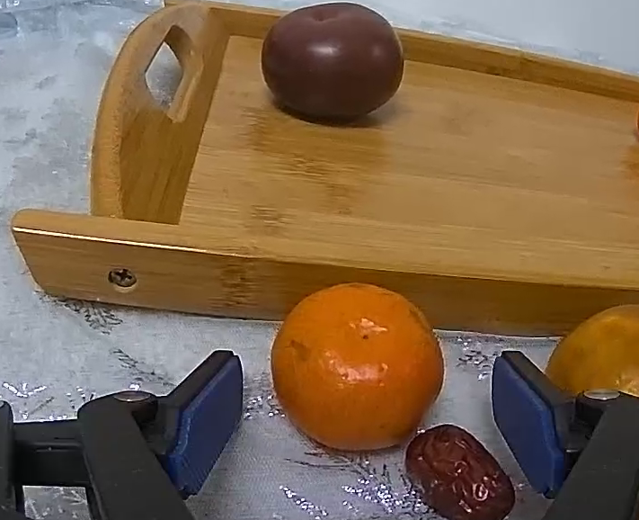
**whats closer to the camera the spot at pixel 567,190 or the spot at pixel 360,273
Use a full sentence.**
Depth-wise, of the spot at pixel 567,190 and the spot at pixel 360,273, the nearer is the spot at pixel 360,273.

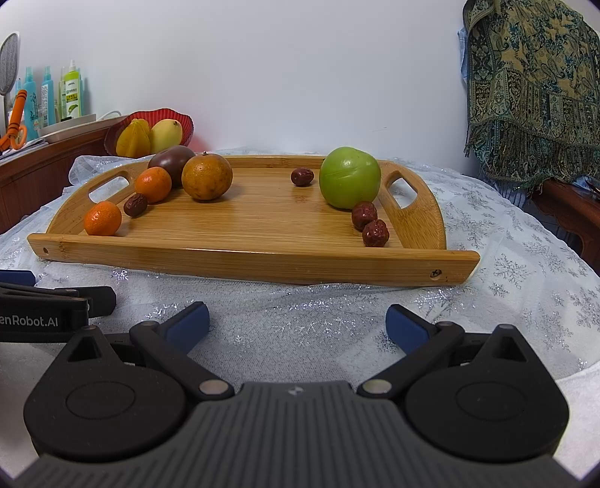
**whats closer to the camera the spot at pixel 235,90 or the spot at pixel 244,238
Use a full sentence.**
Depth-wise, of the spot at pixel 235,90 and the spot at pixel 244,238, the nearer is the spot at pixel 244,238.

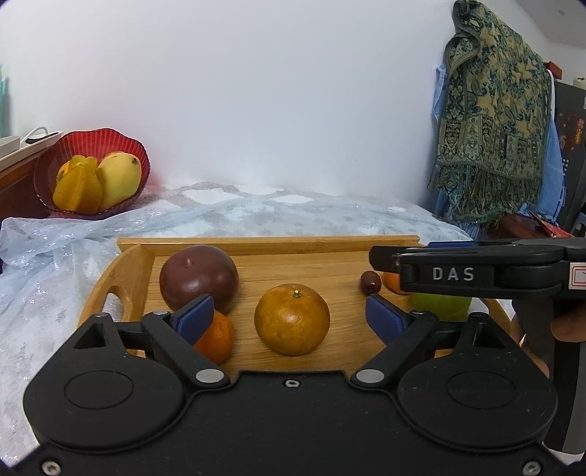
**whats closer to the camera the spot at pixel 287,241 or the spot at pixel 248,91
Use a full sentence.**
Depth-wise, of the spot at pixel 287,241 and the spot at pixel 248,91, the nearer is the spot at pixel 287,241.

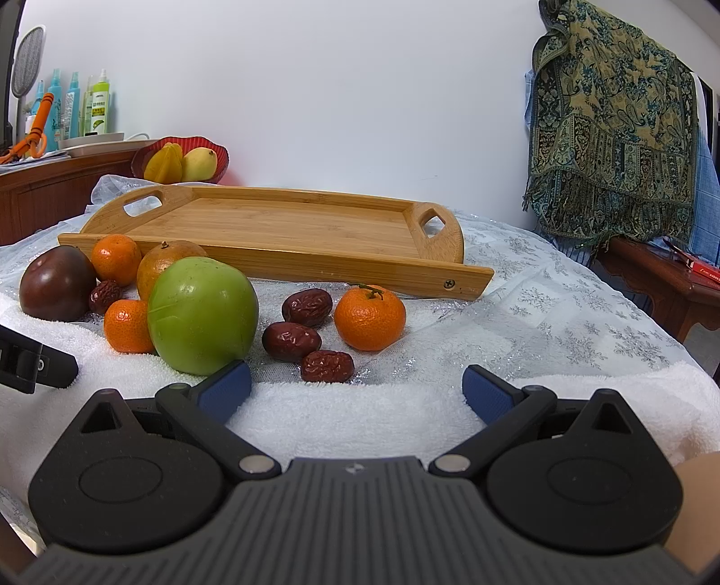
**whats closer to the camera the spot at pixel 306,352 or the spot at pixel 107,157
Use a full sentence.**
Depth-wise, of the spot at pixel 306,352 and the spot at pixel 107,157, the nearer is the spot at pixel 306,352.

